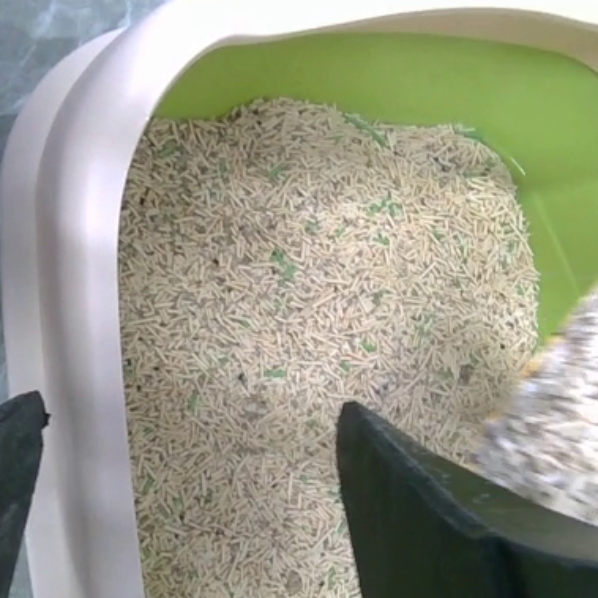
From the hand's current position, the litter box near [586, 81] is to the right.
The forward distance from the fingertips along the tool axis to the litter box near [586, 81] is 15 centimeters.
